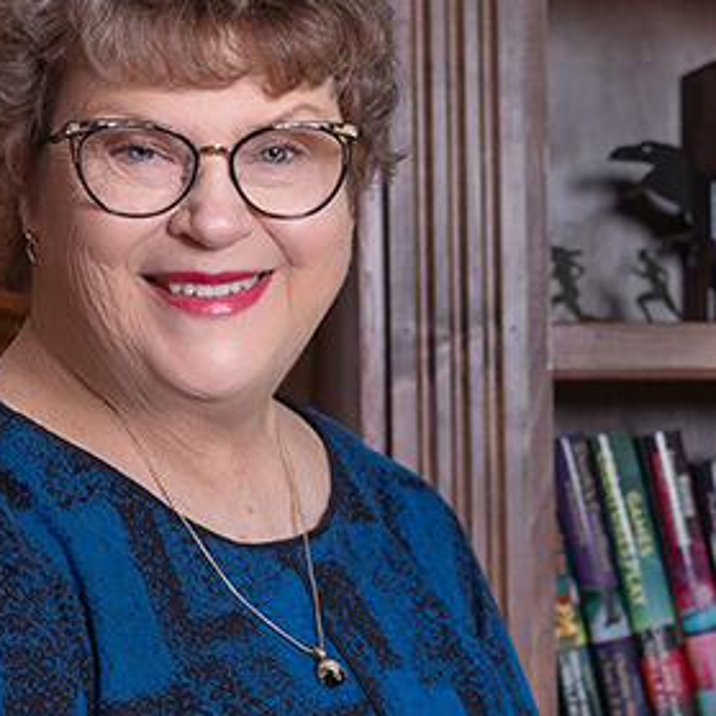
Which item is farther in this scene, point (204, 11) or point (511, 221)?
point (511, 221)

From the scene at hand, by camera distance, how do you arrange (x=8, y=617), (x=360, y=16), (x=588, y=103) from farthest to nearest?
(x=588, y=103) → (x=360, y=16) → (x=8, y=617)

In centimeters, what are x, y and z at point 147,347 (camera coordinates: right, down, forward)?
(-12, -1, 114)

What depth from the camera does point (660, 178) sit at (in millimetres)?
1986

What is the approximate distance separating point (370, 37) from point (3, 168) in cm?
24

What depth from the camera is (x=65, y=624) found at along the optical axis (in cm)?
104

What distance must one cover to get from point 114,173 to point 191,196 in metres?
0.05

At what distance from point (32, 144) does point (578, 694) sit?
0.92m

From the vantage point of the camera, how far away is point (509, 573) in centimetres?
177

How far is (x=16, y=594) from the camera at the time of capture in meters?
1.02

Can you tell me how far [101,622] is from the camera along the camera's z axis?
1.07 m

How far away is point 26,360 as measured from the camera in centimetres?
118

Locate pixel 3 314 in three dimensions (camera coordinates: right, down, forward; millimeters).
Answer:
(-315, -38, 1769)

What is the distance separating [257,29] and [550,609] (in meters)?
0.79

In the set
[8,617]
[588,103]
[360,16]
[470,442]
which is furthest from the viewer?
[588,103]

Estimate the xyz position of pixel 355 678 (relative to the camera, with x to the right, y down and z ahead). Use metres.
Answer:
(0.00, 0.19, 1.17)

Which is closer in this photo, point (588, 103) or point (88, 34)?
point (88, 34)

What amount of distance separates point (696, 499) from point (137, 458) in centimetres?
89

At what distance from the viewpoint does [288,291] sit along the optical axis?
119 cm

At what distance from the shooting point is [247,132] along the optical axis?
1.15m

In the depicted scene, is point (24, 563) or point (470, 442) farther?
point (470, 442)

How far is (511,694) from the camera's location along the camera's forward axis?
1327mm

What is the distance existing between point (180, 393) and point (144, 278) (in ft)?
0.23
